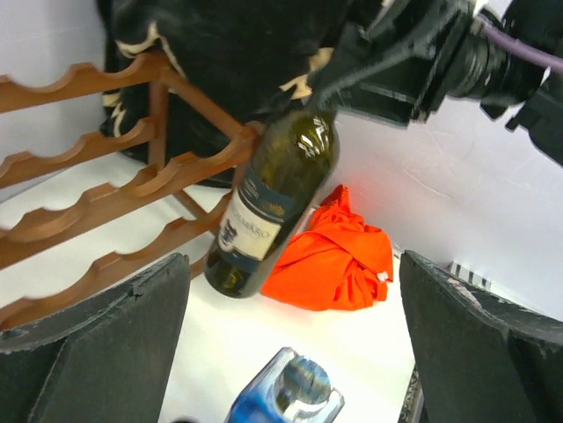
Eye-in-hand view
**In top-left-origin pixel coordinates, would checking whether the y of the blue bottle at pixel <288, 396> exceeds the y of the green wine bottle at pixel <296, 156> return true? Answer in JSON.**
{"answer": "yes"}

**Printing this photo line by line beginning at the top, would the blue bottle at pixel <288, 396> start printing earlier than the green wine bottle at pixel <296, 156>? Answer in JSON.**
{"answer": "no"}

